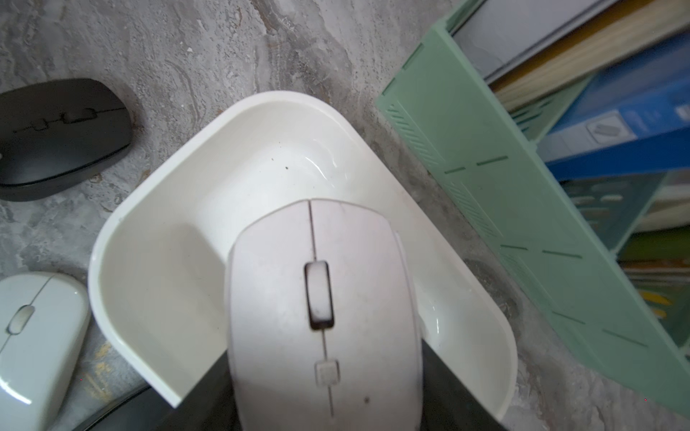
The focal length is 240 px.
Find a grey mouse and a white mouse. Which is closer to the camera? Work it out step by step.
Grey mouse: pixel (65, 124), depth ≈ 15.3 cm
White mouse: pixel (324, 342), depth ≈ 6.9 cm
Comparison: 6.9 < 15.3
Answer: white mouse
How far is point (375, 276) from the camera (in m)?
0.074
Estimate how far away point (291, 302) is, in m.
0.069
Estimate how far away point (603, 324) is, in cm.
18.8
